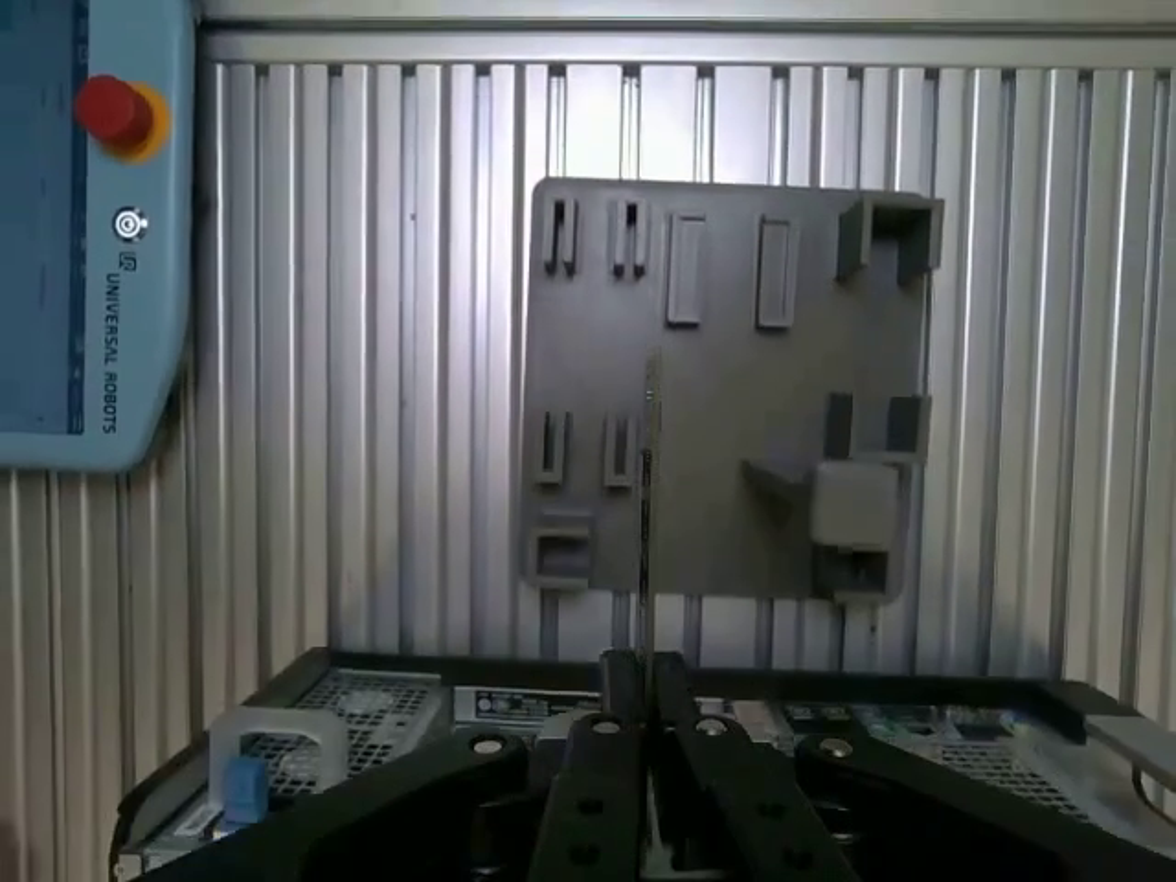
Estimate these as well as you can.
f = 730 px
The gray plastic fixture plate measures 19.8cm across.
